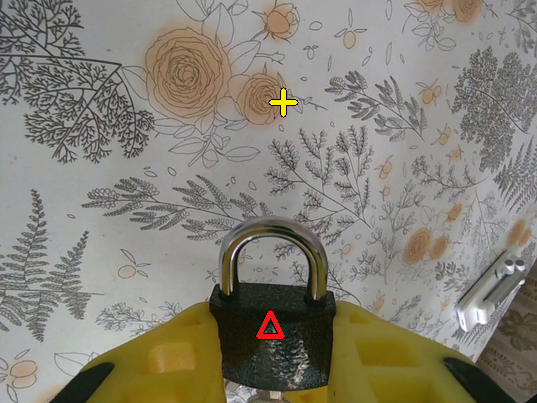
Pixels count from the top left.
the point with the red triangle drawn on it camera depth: 80 mm.
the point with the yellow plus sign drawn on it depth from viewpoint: 184 mm.
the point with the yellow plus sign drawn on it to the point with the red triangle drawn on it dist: 135 mm.
